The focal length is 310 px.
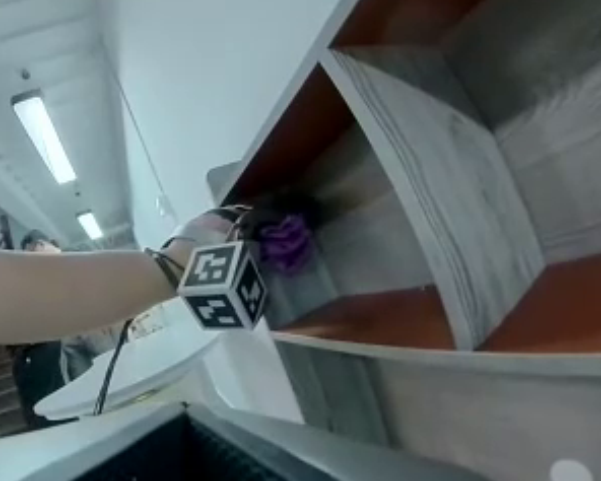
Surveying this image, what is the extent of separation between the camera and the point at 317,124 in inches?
12.22

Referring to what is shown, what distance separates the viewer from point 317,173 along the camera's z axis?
0.442m

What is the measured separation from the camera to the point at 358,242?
0.422m

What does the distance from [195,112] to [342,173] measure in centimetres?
54.6

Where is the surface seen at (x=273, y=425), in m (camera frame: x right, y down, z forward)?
(-0.006, 0.060, 0.092)

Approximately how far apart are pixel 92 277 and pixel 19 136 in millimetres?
2533

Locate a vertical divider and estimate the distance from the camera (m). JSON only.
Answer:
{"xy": [445, 214], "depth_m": 0.188}

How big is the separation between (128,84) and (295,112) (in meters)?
1.457

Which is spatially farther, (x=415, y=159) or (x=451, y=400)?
(x=451, y=400)

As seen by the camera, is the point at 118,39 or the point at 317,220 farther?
the point at 118,39

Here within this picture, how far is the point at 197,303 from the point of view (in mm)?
288

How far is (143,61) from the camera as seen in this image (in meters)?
0.963

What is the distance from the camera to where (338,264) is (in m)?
0.468

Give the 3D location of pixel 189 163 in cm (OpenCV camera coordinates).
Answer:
(-35.2, -25.9, 94.4)

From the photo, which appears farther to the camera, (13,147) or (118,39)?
(13,147)

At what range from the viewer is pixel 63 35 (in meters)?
1.233

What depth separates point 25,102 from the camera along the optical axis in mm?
1144

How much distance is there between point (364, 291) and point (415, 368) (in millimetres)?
122
